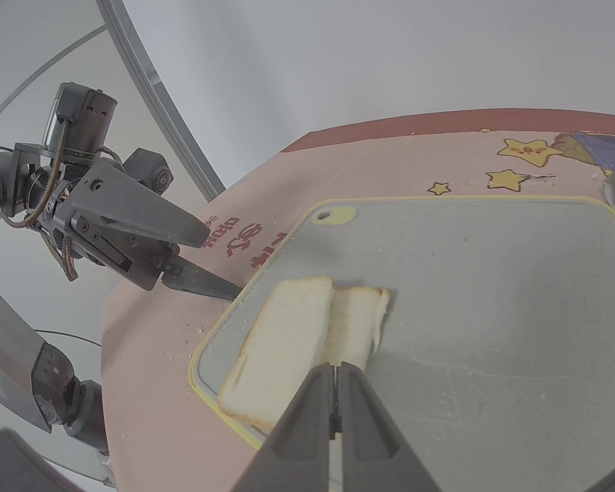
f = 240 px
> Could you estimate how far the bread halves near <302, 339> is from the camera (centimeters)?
Its depth is about 11.1cm.
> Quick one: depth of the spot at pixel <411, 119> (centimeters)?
Around 35.8cm.
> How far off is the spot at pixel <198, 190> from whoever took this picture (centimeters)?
Roughly 46.0cm.
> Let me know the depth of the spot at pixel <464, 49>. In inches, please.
Roughly 9.6in.
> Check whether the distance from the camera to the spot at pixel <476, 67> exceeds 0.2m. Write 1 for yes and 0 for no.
1
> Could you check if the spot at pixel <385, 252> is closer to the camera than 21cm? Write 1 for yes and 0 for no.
1
